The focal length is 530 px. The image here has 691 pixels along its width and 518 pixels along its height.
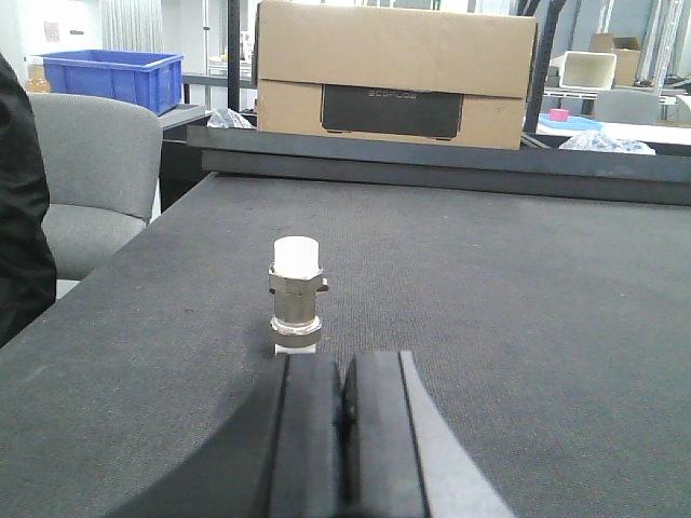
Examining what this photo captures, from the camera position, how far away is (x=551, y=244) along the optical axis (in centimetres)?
70.1

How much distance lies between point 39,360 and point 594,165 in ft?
2.860

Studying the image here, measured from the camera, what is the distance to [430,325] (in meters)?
0.474

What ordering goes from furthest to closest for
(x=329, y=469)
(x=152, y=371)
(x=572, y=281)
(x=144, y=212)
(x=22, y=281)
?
(x=144, y=212) > (x=22, y=281) > (x=572, y=281) > (x=152, y=371) > (x=329, y=469)

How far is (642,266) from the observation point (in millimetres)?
647

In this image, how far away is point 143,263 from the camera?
0.566 metres

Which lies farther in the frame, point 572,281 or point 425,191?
point 425,191

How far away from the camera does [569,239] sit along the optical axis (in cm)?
72.5

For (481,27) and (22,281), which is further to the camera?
(481,27)

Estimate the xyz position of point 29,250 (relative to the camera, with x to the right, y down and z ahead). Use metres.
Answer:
(-0.375, 0.019, 0.663)

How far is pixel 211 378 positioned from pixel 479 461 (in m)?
0.189

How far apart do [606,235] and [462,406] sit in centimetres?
48.9

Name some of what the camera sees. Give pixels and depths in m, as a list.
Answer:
- cardboard box (393, 65): 0.897 m
- blue bin (108, 76): 1.439 m
- grey chair (93, 161): 1.105 m

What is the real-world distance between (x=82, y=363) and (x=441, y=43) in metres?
0.739

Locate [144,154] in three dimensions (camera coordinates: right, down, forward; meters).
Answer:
(-0.382, -0.164, 1.083)

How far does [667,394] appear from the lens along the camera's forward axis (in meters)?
0.398

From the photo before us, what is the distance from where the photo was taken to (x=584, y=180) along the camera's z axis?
92.7 cm

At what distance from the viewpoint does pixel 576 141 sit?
155.2 centimetres
